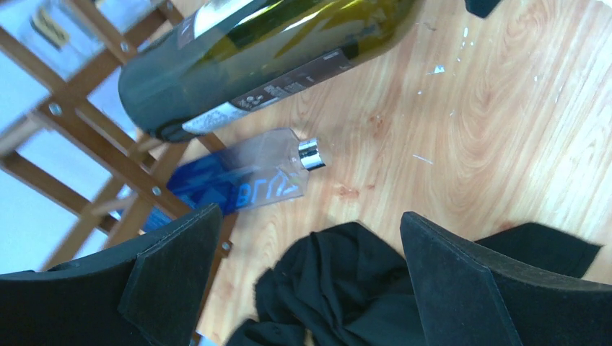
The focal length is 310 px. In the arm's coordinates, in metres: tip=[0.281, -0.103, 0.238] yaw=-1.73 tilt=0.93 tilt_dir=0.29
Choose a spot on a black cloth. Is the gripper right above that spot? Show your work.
Black cloth: pixel (334, 291)
Where the gripper would land: (415, 183)
Offset right in the picture: about -0.064 m
Offset up in the picture: about -0.115 m
Picture right, in the arm's axes = (cos(yaw), sin(yaw)) = (cos(-1.73), sin(-1.73)) = (-0.159, -0.987)
Picture up, in the arm's axes = (-sin(yaw), cos(yaw)) = (0.987, -0.159)
Move = offset right * picture right + offset up * picture up = -0.064 * (-0.159, -0.987) + (-0.115) * (0.987, -0.159) = (-0.103, 0.081) m
Goal = tip + move = (0.281, -0.103) + (-0.103, 0.081) = (0.178, -0.022) m
Length of the move = sqrt((-0.103)^2 + 0.081^2) = 0.131 m
Lined up (within 0.02 m)? 0.131 >= 0.02, so no
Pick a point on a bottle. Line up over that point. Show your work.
Bottle: pixel (249, 165)
Where the gripper would land: (415, 183)
Offset right in the picture: about -0.157 m
Offset up in the picture: about 0.015 m
Picture right, in the arm's axes = (cos(yaw), sin(yaw)) = (cos(-1.73), sin(-1.73)) = (-0.159, -0.987)
Picture up, in the arm's axes = (-sin(yaw), cos(yaw)) = (0.987, -0.159)
Move = offset right * picture right + offset up * picture up = -0.157 * (-0.159, -0.987) + 0.015 * (0.987, -0.159) = (0.040, 0.153) m
Goal = tip + move = (0.281, -0.103) + (0.040, 0.153) = (0.321, 0.050) m
Length of the move = sqrt(0.040^2 + 0.153^2) = 0.158 m
Lined up to begin with (within 0.02 m)? 0.158 >= 0.02, so no
